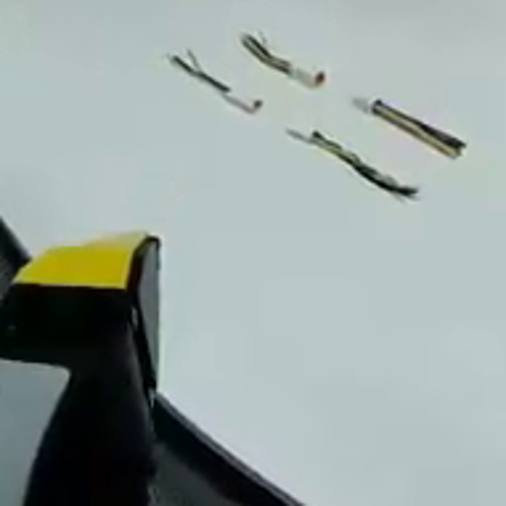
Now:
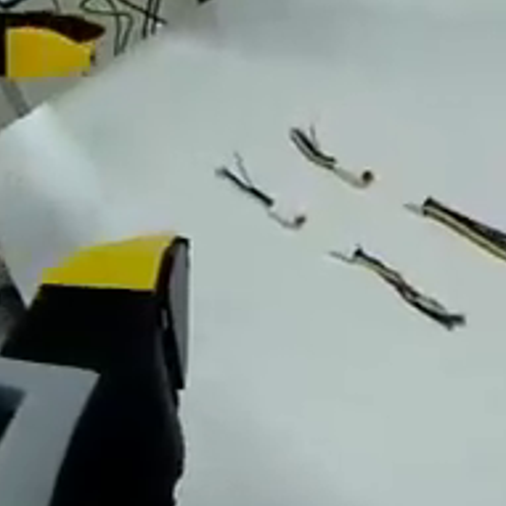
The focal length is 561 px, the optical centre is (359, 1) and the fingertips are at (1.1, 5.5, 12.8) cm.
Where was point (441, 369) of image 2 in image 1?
[394, 233]
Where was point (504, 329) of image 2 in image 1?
[452, 207]
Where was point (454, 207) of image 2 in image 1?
[403, 111]
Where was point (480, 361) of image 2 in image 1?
[432, 229]
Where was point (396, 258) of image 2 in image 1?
[350, 142]
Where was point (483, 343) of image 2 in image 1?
[434, 215]
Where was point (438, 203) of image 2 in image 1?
[388, 105]
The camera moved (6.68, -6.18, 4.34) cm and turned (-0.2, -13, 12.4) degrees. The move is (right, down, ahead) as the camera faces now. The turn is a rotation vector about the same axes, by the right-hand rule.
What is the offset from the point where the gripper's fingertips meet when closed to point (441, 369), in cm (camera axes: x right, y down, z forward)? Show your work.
Same point in image 1: (394, 233)
Lens distortion: too large to triangulate
Depth ≈ 20.8 cm
Right of the camera ≈ 3.6 cm
Down from the camera ≈ 16.3 cm
Offset = (right, down, depth) - fingertips = (3.6, 16.3, 20.8) - (1.1, 5.5, 12.8) = (2.5, 10.8, 8.0) cm
Between the fingers? no
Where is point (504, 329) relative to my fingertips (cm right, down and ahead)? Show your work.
Same point in image 1: (452, 207)
Lens distortion: too large to triangulate
Depth ≈ 21.8 cm
Right of the camera ≈ 6.6 cm
Down from the camera ≈ 15.0 cm
Offset = (right, down, depth) - fingertips = (6.6, 15.0, 21.8) - (1.1, 5.5, 12.8) = (5.5, 9.5, 9.0) cm
Between the fingers? no
